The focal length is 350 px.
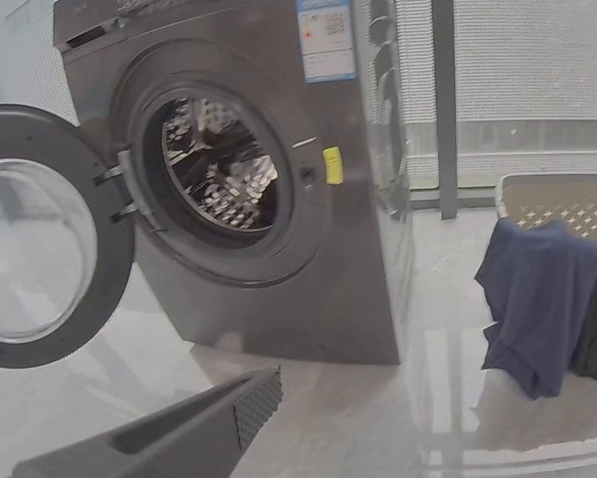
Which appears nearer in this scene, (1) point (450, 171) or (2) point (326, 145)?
(2) point (326, 145)

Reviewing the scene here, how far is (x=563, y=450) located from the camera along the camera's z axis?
0.434 m

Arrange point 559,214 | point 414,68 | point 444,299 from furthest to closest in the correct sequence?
point 414,68 → point 444,299 → point 559,214

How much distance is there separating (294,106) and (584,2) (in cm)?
106.8

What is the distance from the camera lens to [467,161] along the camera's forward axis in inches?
44.89

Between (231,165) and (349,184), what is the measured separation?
0.517 meters

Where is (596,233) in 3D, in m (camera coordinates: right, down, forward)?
(0.652, 0.004, 0.573)

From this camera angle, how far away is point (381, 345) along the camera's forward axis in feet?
2.232

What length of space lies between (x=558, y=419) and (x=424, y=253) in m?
0.626

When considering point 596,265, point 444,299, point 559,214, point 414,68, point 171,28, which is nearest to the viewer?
point 596,265

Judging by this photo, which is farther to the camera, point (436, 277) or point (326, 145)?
point (436, 277)

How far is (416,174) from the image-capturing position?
1.224 m

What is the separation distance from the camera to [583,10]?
0.687 m

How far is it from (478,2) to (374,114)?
2.622ft

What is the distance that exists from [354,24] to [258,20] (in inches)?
5.10

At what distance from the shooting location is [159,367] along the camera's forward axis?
2.993ft

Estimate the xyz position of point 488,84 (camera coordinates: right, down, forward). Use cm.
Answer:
(61.1, -52.6, 95.8)

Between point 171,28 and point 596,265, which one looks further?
point 171,28

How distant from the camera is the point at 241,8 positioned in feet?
1.343

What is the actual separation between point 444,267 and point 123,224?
0.808 m

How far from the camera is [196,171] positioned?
0.894 meters

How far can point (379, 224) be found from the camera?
518 millimetres

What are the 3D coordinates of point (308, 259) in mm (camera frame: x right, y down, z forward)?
(17, 35, 611)
